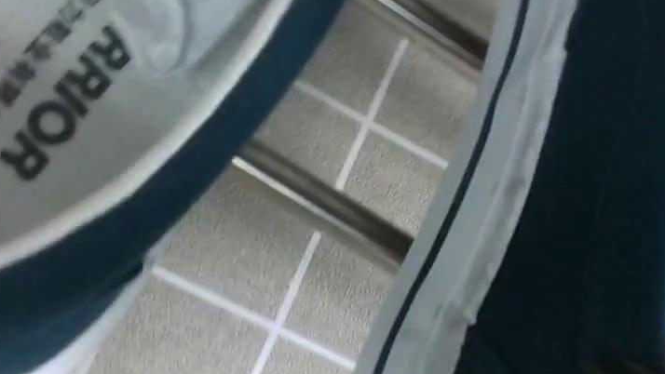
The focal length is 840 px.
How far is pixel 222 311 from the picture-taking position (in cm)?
27.1

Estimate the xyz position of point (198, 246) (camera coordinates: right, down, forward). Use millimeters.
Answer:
(-44, 19, 275)

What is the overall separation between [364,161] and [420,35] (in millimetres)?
56

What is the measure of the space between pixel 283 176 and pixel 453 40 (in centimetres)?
8.8

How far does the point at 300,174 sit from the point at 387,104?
0.146 ft

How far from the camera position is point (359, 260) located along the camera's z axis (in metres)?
0.292

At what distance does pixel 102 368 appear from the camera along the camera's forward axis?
25.5 centimetres

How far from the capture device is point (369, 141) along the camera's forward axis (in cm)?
30.4

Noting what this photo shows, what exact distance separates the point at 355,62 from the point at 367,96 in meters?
0.013

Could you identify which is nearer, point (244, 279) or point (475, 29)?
point (244, 279)

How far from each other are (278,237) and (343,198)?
28 mm

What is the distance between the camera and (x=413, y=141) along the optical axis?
30.9 cm

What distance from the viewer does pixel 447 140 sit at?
314 mm

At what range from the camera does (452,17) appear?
32.7cm

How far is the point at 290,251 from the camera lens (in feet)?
0.931

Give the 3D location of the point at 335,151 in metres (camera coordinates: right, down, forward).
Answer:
(0.001, -0.013, 0.299)

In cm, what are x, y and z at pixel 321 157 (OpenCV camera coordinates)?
(-0.4, -1.0, 29.6)

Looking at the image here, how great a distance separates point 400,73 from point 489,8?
0.048m

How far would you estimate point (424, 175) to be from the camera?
0.307 metres

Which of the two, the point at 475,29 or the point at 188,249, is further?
the point at 475,29
